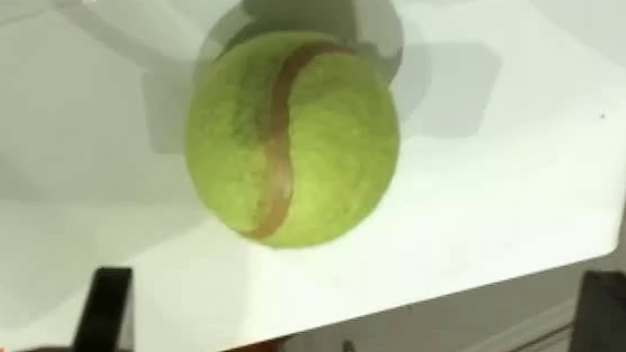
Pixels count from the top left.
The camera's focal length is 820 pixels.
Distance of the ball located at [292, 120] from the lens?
Depth: 221 millimetres.
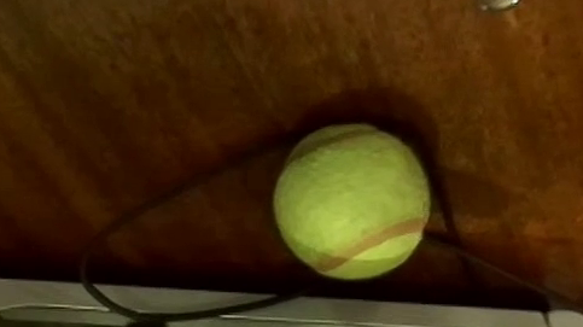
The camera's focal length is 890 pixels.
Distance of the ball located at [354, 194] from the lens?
Depth: 339 millimetres.
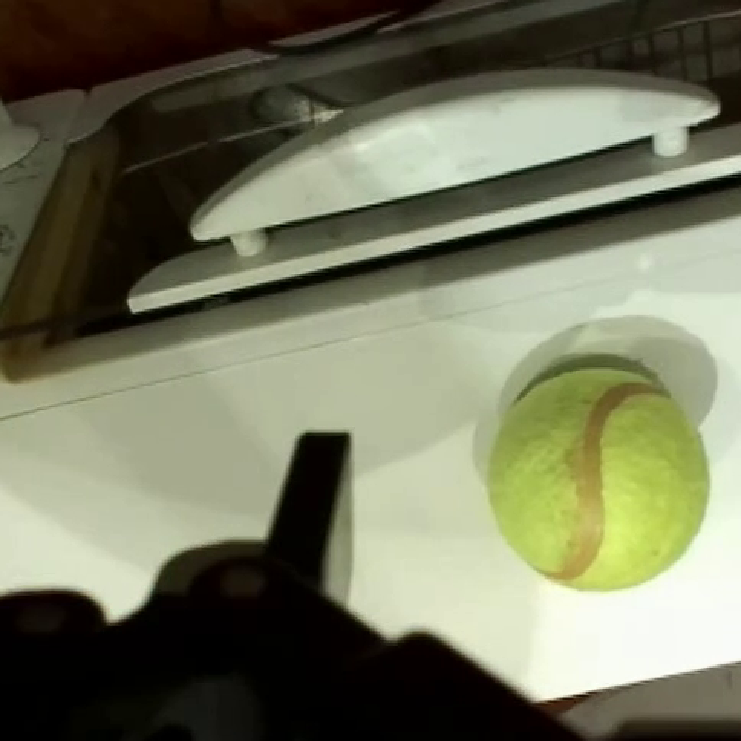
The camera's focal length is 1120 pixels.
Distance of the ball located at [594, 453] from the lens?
Depth: 308 millimetres.
